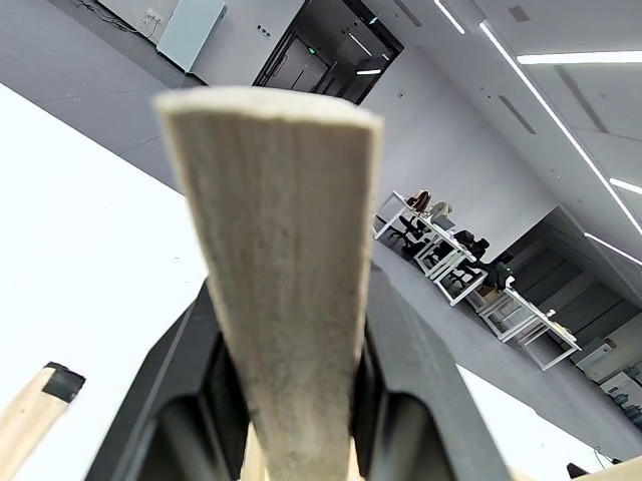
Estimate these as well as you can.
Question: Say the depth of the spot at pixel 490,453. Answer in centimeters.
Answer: Approx. 5 cm

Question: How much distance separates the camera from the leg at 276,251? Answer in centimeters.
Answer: Approx. 5 cm

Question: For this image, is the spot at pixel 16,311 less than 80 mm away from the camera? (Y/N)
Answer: N

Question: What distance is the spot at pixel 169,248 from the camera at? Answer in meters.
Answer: Approx. 0.34 m

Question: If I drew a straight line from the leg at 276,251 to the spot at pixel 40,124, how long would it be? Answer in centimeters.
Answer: Approx. 47 cm

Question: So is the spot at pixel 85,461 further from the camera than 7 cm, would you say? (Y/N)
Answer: Y

